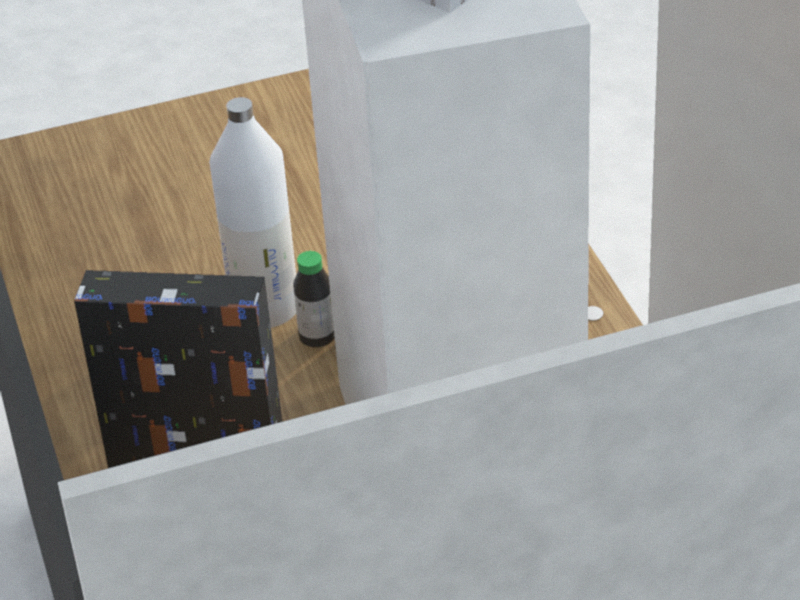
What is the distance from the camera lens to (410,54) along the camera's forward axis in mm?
1782

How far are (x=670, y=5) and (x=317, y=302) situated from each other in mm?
930

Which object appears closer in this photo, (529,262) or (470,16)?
(470,16)

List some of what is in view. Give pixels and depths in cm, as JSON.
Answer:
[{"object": "box", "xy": [176, 359], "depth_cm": 220.1}]

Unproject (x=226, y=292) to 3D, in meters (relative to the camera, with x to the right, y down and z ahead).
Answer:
(-0.184, -0.008, 2.161)

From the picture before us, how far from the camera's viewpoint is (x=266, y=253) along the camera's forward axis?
98.13 inches

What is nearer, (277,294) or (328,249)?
(328,249)

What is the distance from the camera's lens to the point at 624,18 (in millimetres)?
4395

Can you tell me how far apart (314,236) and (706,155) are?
734 mm

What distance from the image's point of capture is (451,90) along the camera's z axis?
5.954ft

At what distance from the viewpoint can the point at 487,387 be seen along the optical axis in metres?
1.646

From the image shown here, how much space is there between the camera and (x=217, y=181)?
243.8 cm

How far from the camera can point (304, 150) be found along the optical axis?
285.3cm

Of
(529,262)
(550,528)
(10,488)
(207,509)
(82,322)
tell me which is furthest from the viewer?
(10,488)

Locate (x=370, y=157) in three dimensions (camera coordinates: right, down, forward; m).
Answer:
(-0.027, -0.129, 1.844)

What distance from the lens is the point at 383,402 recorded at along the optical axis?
5.365 ft

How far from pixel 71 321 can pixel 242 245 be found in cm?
27.1

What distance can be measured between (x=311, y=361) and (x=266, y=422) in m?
0.278
